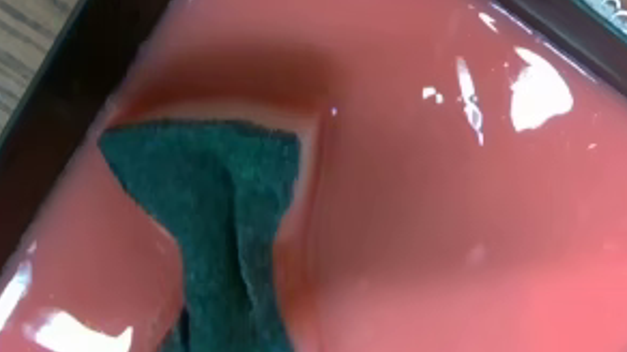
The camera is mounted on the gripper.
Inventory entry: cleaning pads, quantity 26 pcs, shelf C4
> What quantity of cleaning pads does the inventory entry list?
The entry lists 26 pcs of cleaning pads.
> Judging from the image, how far is the green sponge at (228, 284) from the spot at pixel (16, 157)?
0.057 m
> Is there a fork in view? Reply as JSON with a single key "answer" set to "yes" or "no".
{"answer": "no"}
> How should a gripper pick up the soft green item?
Pinch a raised part of it gently and lift it slowly, without scraping the shiny surface beneath.
> So how far away from us is the red tray at (570, 284) in this picture?
0.196 m
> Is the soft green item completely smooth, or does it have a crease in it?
It has a crease
